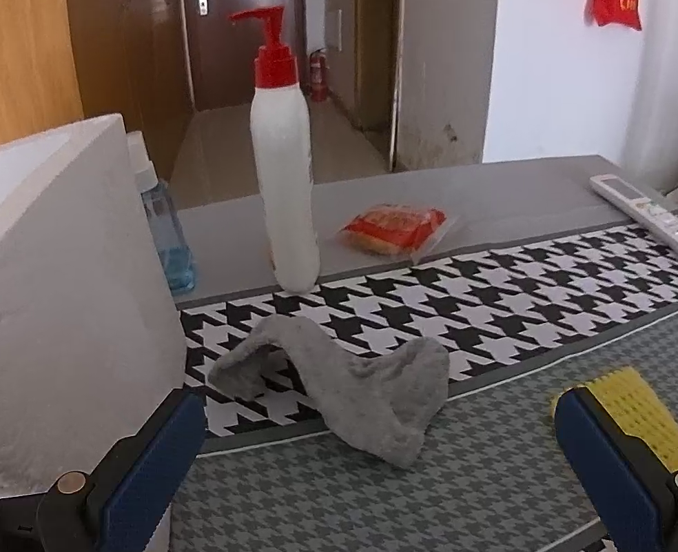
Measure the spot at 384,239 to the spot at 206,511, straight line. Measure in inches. 9.4 inches
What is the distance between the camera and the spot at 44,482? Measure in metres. 0.093 metres
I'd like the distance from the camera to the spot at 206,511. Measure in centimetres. 18.6 centimetres
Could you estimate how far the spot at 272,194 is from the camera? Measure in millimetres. 270 millimetres
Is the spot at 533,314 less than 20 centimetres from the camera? no
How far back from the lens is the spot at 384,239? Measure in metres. 0.339 metres
